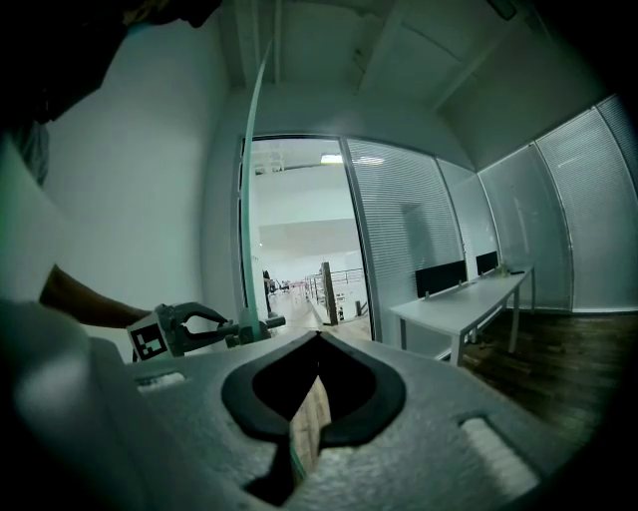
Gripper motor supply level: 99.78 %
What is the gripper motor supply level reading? The gripper motor supply level reads 99.78 %.
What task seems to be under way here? Opening or holding a glass door
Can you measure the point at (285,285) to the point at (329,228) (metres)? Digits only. 1.54
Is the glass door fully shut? No, it's open.
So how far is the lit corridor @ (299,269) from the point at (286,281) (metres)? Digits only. 0.36
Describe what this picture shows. A wide-angle view from a gripper shows an open glass door leading to a bright space, with another hand-held gripper at the door and a white desk with dark monitors on the right.
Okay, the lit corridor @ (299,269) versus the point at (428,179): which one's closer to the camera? point at (428,179)
